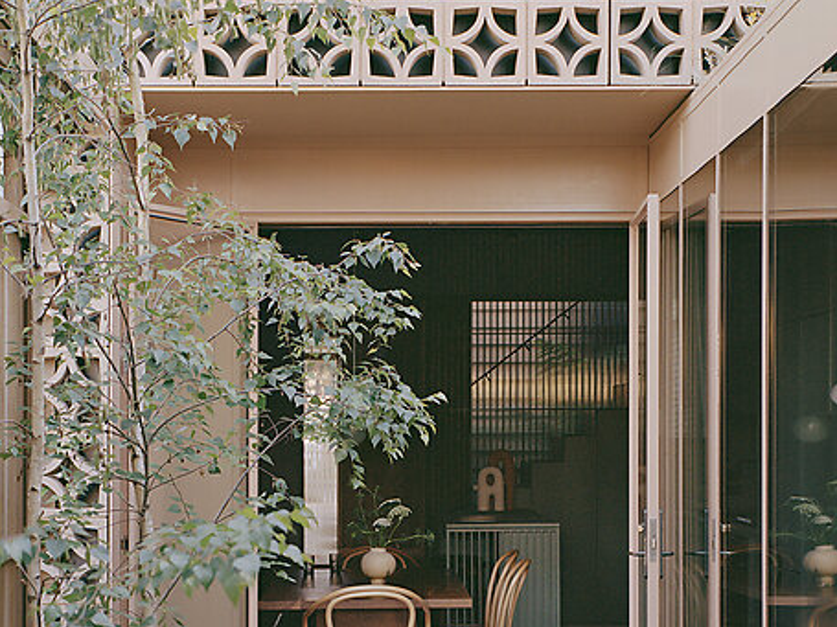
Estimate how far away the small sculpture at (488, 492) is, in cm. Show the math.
Edge pixels: (490, 466), (491, 512)
Physical span ≈ 37.3 cm
Span in pixels = sqrt((491 - 490)^2 + (512 - 466)^2) = 46 px
Focal length ≈ 1260 px
Distance from the camera = focal length * physical span / span in pixels = 1260 * 37.3 / 46 = 1021.7 cm
